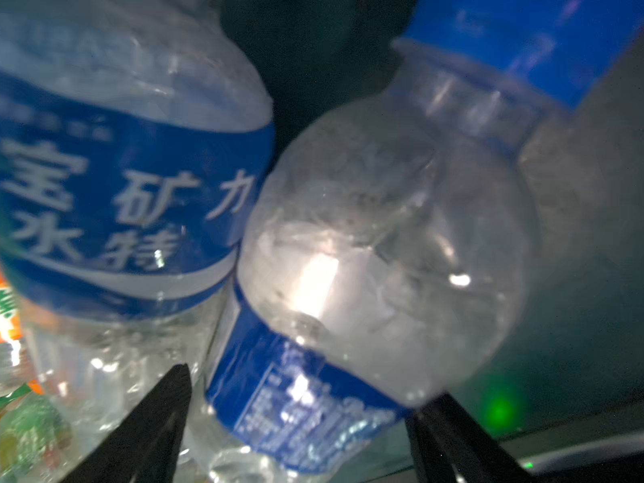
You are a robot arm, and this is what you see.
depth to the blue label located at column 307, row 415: 6 cm
